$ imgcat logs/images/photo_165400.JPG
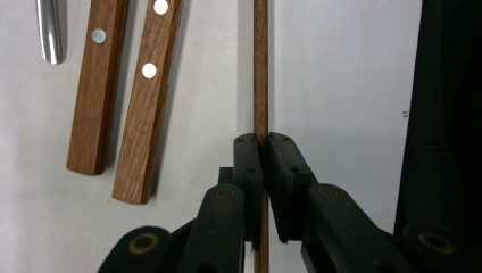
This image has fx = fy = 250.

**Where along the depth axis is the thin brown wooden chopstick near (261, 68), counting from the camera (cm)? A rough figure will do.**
Approx. 9 centimeters.

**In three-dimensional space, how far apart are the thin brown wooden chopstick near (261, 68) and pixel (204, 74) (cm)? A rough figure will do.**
Approx. 3 centimeters.

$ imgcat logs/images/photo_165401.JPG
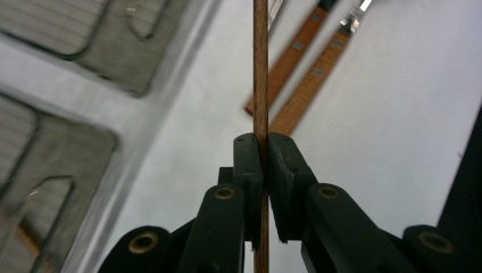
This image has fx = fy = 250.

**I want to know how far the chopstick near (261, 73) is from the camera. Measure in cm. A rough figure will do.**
Approx. 9 centimeters.

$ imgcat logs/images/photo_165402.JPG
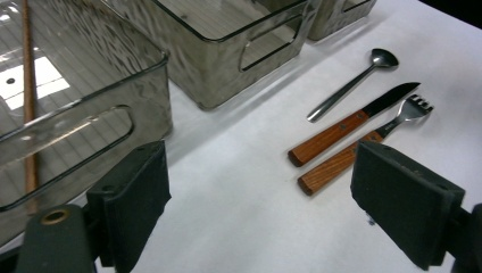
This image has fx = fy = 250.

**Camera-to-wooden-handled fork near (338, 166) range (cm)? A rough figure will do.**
Approx. 20 centimeters.

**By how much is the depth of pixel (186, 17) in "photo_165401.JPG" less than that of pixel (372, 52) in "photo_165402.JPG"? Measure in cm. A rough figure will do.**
11 centimeters.

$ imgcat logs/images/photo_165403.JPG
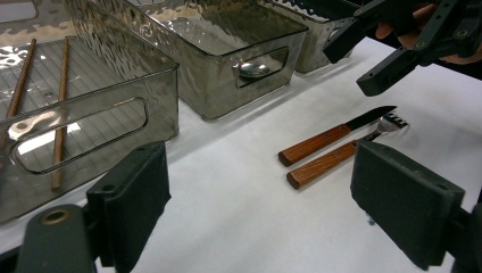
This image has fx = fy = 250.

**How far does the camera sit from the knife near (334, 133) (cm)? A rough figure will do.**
Approx. 27 centimeters.

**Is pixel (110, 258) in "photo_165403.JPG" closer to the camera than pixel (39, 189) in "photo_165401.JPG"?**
Yes.

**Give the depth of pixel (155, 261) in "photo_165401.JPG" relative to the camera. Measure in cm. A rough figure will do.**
Approx. 5 centimeters.

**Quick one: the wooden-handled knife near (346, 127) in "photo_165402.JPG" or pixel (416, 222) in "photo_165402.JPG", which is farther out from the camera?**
The wooden-handled knife near (346, 127) in "photo_165402.JPG".

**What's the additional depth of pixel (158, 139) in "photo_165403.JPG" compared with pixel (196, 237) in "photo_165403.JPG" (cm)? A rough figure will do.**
Approx. 5 centimeters.

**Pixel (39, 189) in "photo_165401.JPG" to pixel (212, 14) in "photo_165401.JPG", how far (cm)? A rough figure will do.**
Approx. 17 centimeters.

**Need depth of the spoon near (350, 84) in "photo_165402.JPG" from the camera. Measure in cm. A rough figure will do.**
Approx. 27 centimeters.

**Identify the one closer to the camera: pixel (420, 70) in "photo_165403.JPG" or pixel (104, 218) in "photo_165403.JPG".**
Pixel (104, 218) in "photo_165403.JPG".

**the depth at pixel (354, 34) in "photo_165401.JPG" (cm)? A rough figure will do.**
Approx. 19 centimeters.

